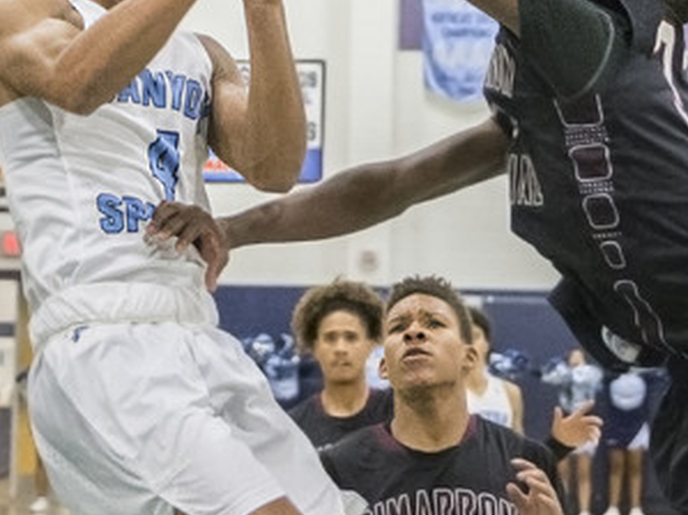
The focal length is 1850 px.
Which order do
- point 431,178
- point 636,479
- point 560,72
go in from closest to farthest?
point 560,72, point 431,178, point 636,479

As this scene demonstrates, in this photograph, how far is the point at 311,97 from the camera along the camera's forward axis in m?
17.6

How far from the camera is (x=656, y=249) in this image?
4.13 metres

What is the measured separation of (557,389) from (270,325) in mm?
2704

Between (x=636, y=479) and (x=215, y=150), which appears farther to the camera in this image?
(x=636, y=479)

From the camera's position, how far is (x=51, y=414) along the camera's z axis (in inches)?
165

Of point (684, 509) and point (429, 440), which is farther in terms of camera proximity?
point (429, 440)

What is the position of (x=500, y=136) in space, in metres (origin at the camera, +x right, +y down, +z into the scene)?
(0.39, -0.30, 4.64)

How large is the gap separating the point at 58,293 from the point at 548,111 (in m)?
1.18

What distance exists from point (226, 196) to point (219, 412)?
1341 cm

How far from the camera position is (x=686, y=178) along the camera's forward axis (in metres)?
4.15

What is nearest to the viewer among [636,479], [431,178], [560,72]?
[560,72]

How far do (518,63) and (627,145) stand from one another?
30cm

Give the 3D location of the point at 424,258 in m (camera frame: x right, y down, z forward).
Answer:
(0.75, 0.01, 17.50)

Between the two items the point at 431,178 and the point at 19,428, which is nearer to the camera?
the point at 431,178

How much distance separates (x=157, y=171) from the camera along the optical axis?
435 cm

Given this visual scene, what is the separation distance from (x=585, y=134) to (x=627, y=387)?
1211 centimetres

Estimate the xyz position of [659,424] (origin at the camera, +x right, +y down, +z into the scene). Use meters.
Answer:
(0.73, 0.38, 4.36)

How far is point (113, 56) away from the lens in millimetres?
3944

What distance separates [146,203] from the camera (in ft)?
14.0

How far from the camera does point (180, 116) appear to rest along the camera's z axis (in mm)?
4446

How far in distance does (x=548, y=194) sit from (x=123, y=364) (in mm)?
1026

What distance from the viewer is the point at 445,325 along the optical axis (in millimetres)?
5409
